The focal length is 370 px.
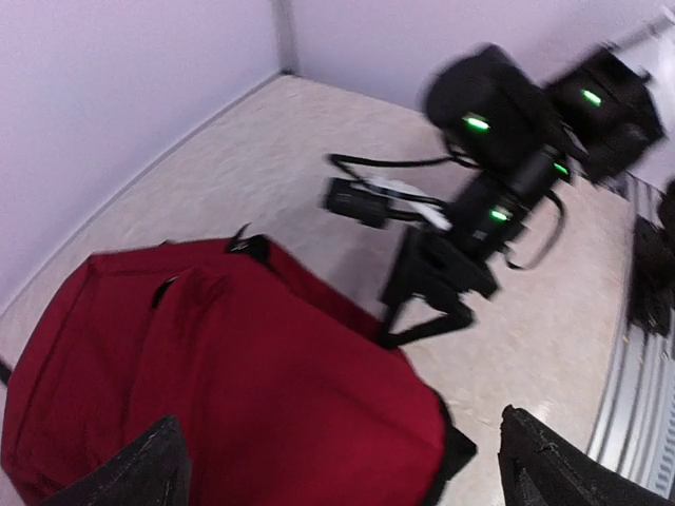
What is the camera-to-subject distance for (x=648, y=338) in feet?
1.097

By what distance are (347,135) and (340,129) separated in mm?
22

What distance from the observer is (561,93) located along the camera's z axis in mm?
214

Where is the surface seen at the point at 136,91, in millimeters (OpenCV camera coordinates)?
(-320, -258, 492)

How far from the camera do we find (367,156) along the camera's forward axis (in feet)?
1.777

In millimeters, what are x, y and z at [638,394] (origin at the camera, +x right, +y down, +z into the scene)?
(332, 156, 297)

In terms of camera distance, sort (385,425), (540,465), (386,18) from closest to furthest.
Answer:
(540,465) < (385,425) < (386,18)

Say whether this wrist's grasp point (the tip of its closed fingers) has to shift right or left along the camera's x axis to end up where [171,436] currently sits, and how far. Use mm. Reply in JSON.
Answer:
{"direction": "left", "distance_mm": 47}

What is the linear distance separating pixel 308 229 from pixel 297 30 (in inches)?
20.13

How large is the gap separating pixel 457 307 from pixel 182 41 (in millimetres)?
587

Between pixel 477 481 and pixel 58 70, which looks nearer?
pixel 477 481

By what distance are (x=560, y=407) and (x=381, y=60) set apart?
2.129 ft

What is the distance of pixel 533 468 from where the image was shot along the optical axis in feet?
0.240

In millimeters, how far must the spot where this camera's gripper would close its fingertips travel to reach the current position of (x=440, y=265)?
176

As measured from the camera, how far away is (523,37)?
1.537ft

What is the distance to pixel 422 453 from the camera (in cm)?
21.3

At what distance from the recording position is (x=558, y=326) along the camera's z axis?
1.181 ft

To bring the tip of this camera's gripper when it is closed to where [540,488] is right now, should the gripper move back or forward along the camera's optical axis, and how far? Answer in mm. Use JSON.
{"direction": "back", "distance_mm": 25}

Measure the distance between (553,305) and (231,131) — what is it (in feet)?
1.836

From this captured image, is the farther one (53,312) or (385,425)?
(53,312)

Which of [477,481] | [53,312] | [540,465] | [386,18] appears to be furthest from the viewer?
[386,18]

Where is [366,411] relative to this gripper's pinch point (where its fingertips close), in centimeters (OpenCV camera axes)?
(1.8, 5.7, 14.4)

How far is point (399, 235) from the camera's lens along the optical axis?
0.447 meters

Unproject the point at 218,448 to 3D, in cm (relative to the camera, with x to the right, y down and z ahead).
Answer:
(-9.0, 14.7, 24.5)

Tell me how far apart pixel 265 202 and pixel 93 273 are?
0.792 feet

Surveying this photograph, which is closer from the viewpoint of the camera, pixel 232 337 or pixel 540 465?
pixel 540 465

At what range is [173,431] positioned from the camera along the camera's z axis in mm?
88
